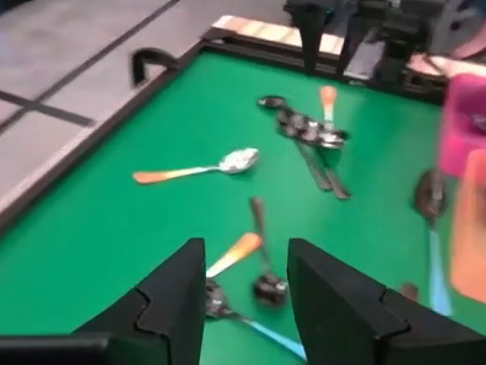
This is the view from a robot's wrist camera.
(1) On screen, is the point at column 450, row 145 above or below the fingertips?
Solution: above
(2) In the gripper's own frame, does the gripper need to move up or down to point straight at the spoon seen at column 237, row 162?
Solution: down
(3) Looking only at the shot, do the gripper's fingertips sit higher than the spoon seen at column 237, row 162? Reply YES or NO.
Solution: NO
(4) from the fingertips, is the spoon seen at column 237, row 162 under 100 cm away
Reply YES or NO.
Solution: YES
